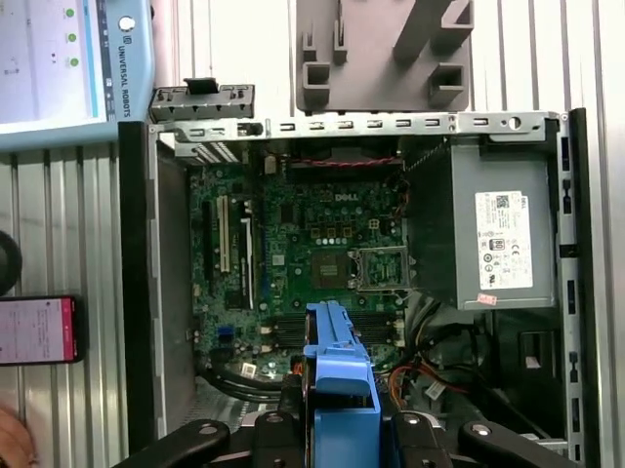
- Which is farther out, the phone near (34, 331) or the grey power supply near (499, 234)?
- The phone
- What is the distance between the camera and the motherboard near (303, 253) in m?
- About 0.446 meters
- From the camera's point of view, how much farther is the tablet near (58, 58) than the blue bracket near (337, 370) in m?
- About 0.306 meters
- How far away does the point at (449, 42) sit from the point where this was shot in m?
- About 0.446 meters
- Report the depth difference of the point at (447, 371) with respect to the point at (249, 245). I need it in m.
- About 0.070 meters
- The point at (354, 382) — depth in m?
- About 0.125 meters
